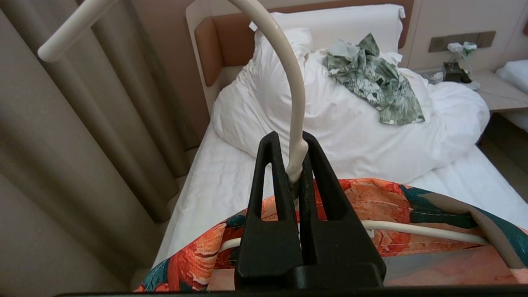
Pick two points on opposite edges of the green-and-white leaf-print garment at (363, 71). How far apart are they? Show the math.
True span ≈ 40.1 cm
Edge pixels: (339, 41), (407, 124)
Span in pixels = √((407 − 339)² + (124 − 41)²) = 107 px
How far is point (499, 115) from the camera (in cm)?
177.5
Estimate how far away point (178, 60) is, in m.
1.813
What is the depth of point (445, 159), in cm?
97.5
